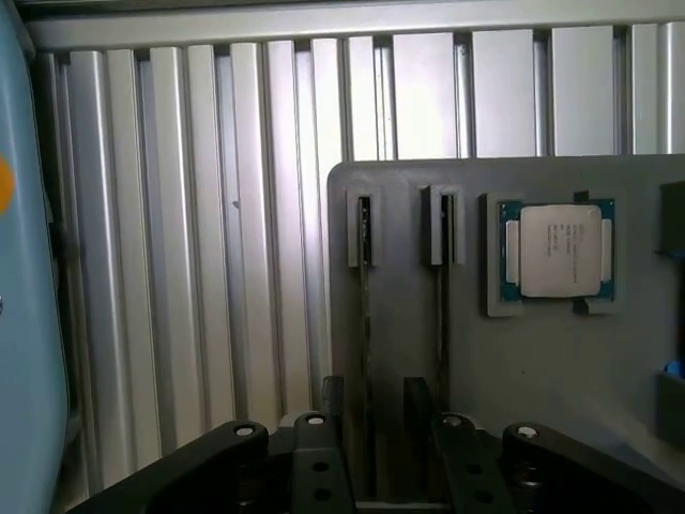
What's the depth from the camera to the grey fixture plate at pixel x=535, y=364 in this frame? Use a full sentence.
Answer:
The camera is 205 mm from the grey fixture plate at pixel x=535, y=364.
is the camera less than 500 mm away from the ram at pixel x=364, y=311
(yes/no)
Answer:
Yes
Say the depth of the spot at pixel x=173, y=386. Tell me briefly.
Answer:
Roughly 212 mm.
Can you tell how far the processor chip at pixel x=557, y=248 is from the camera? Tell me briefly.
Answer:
189 mm from the camera.
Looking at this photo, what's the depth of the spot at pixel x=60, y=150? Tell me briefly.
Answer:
208 mm from the camera.
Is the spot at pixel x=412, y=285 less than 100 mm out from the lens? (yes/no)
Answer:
No
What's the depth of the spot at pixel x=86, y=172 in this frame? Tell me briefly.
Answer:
208 mm, roughly.
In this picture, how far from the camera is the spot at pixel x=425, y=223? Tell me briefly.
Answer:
Somewhere near 195 mm.
